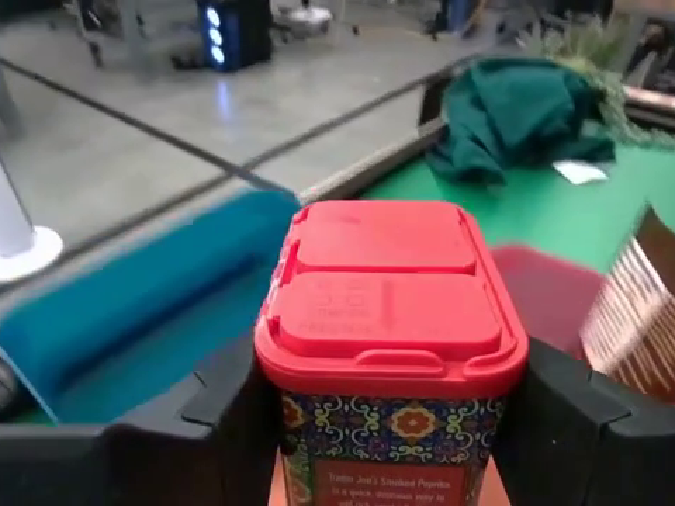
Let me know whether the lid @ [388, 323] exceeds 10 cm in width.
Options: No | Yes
No

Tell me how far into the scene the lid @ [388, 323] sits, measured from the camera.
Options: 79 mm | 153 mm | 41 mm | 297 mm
79 mm

